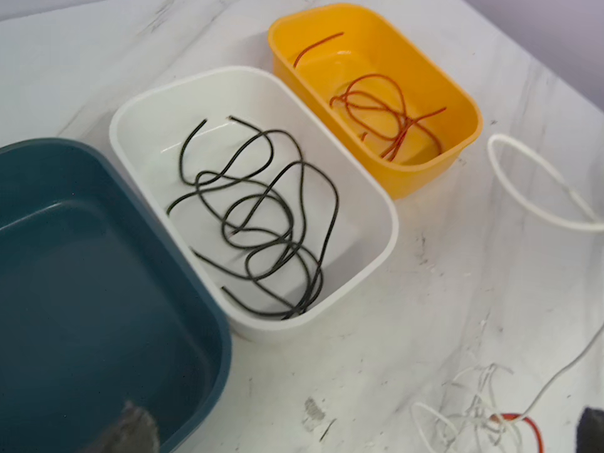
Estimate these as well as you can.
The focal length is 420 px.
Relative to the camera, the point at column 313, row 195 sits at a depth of 43.2 centimeters.
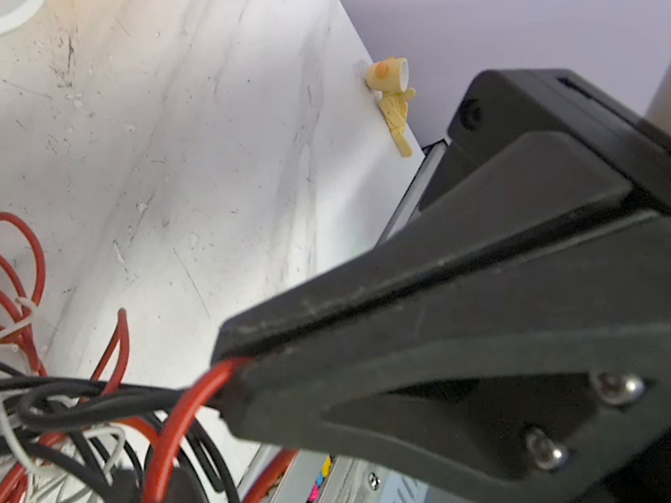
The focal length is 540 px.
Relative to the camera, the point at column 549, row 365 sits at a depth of 10.6 centimeters.
